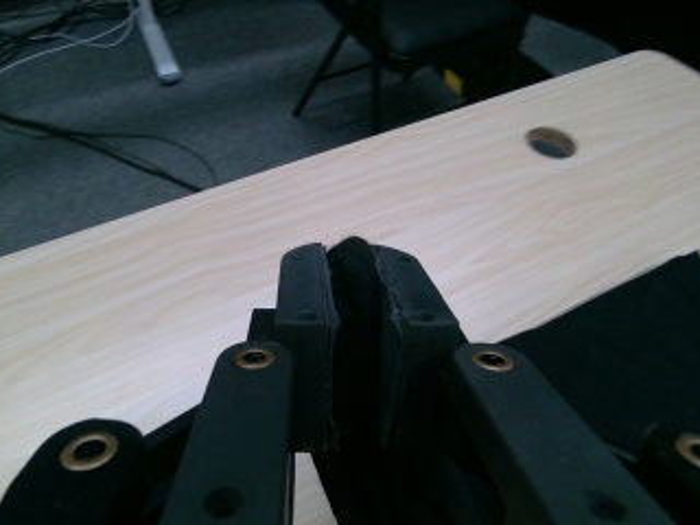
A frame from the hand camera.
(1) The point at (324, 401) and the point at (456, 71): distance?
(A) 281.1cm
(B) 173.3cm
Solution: (B)
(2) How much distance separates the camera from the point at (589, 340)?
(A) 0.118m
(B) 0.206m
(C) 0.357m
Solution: (C)
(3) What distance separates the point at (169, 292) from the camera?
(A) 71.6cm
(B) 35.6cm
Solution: (B)
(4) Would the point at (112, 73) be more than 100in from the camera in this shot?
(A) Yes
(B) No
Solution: (B)
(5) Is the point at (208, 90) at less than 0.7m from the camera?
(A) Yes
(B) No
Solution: (B)
